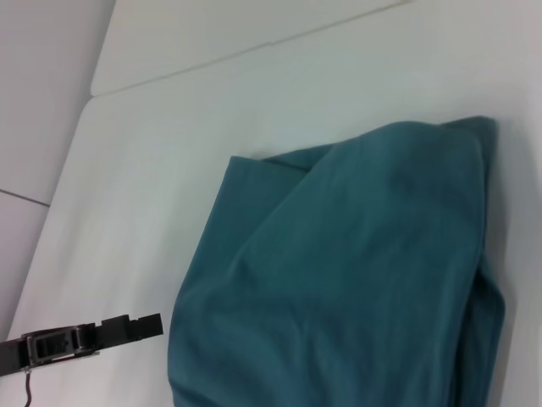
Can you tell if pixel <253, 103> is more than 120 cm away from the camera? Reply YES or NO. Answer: NO
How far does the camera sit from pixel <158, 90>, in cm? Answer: about 65.4 cm
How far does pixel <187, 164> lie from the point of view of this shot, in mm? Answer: about 557 mm
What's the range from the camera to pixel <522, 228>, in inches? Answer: about 11.5 in
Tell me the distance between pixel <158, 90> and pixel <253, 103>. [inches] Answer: about 7.8 in
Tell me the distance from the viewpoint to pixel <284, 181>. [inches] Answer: about 16.9 in
